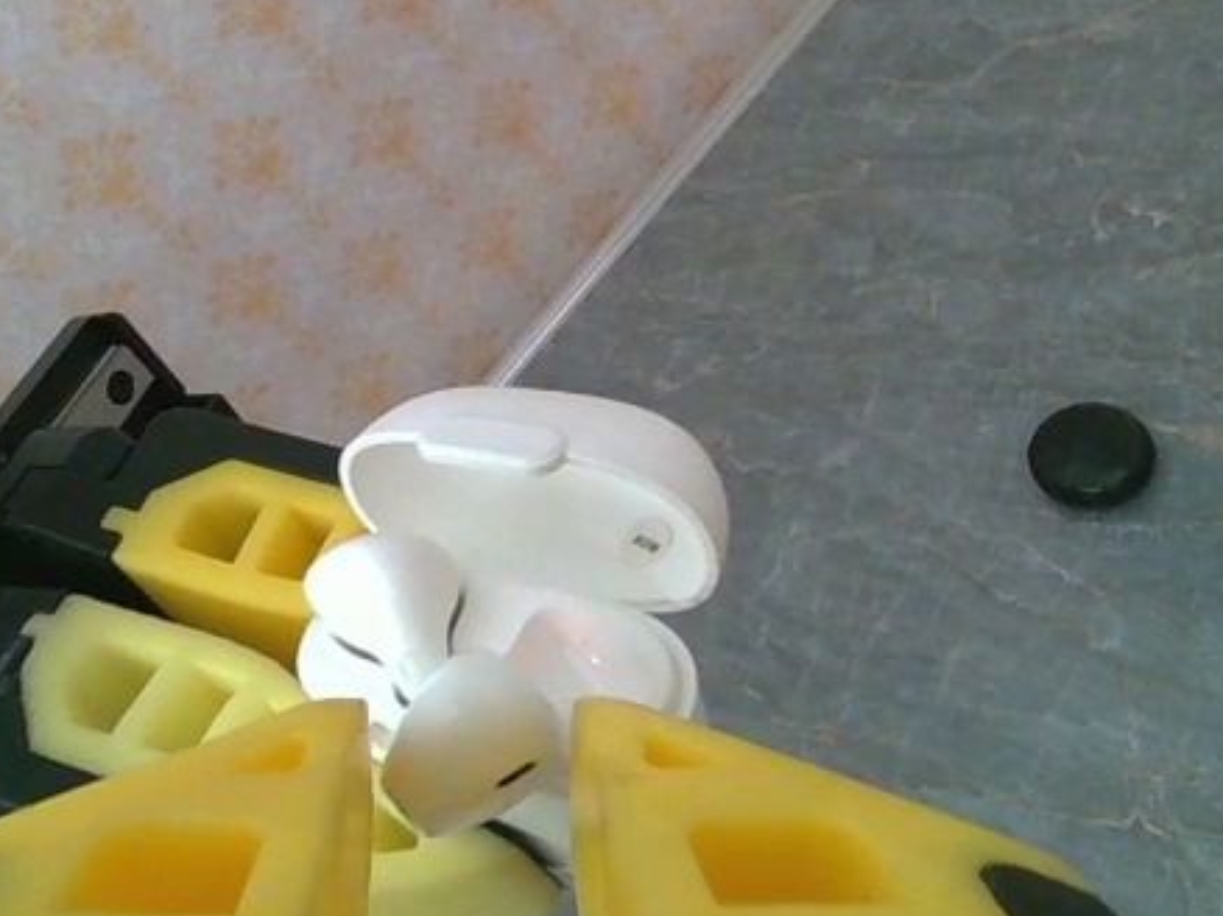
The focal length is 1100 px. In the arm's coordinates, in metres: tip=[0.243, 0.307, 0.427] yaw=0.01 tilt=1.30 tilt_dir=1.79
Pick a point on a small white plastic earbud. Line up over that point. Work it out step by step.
Small white plastic earbud: at (478, 738)
Where the gripper would land: (515, 772)
Gap right in the image: about -0.004 m
Gap up in the image: about 0.003 m
Image right, in the arm's axes = (cos(yaw), sin(yaw)) = (cos(0.01), sin(0.01)) = (1.000, 0.010)
Image up, in the arm's axes = (-sin(yaw), cos(yaw)) = (-0.010, 1.000)
Move = gap right * image right + gap up * image up = -0.004 * (1.000, 0.010) + 0.003 * (-0.010, 1.000) = (-0.004, 0.003) m
Goal = tip + move = (0.243, 0.307) + (-0.004, 0.003) = (0.239, 0.310) m
Distance to move = sqrt((-0.004)^2 + 0.003^2) = 0.005 m
Already lined up (within 0.02 m)? 0.005 < 0.02, so yes
